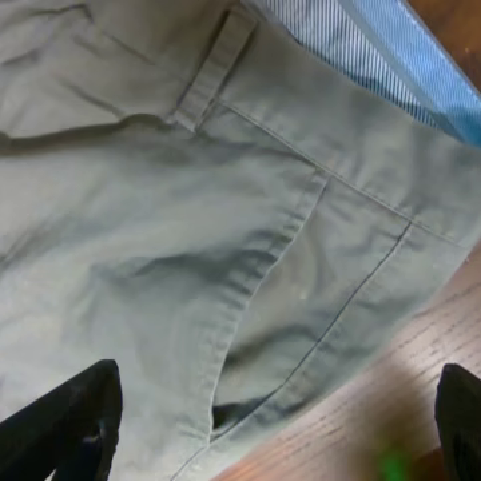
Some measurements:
Along the camera's viewing axis, the waistband @ <450, 186> is 187 mm out.
Lining the jaws up with the waistband @ <450, 186> requires a translation of 73 mm right and 14 mm up.
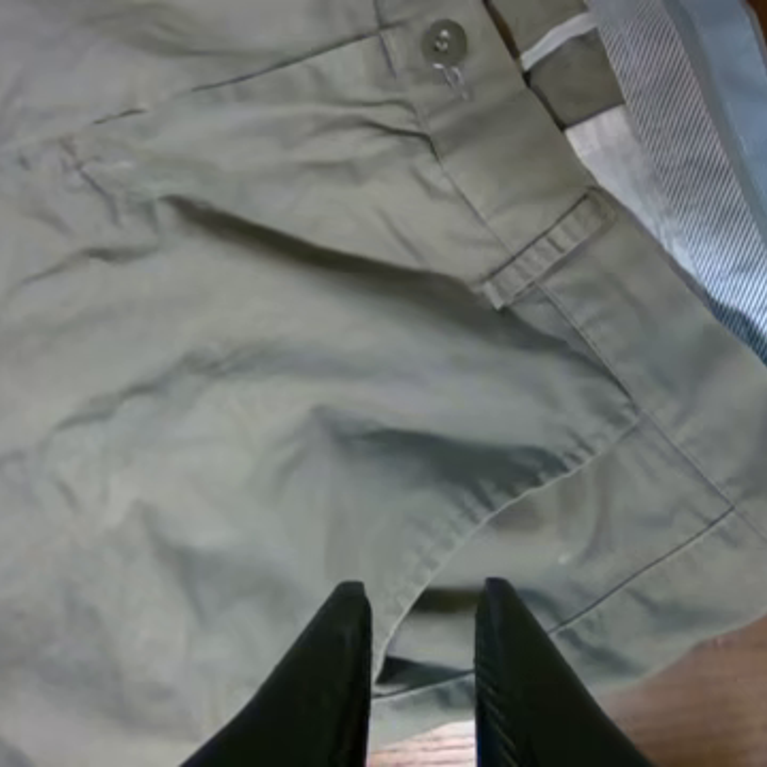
Along the camera's viewing axis, the button @ <446, 39> is 229 mm out.
Lining the jaws up with the button @ <446, 39> requires a translation of 6 mm right and 79 mm up.
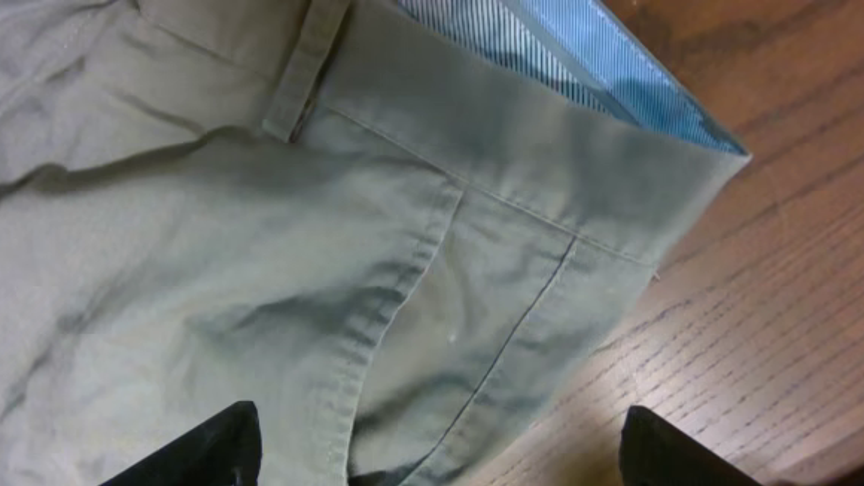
Along the camera's viewing axis, the waistband @ <615, 181> is 162 mm out.
Lining the jaws up with the waistband @ <615, 181> requires a translation of 58 mm right and 30 mm up.
